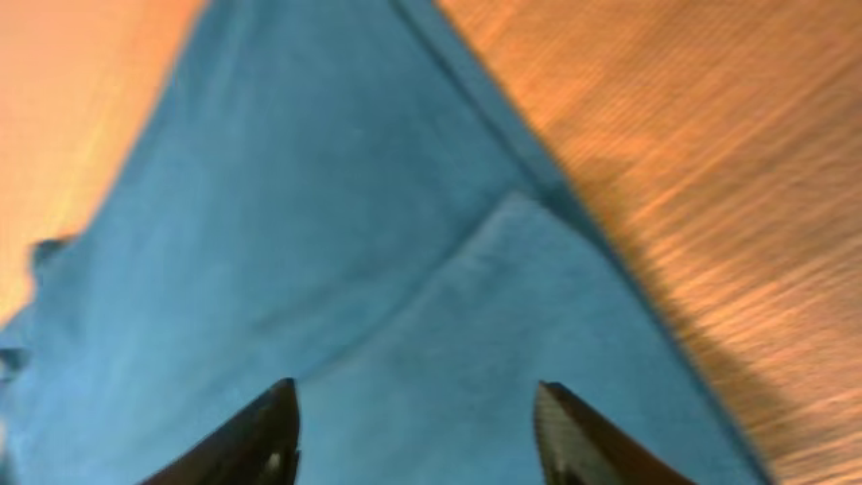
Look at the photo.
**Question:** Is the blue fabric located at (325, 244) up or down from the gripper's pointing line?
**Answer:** down

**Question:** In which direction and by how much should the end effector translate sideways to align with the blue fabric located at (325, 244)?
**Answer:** left by 5.6 cm

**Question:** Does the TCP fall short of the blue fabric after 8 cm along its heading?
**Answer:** yes

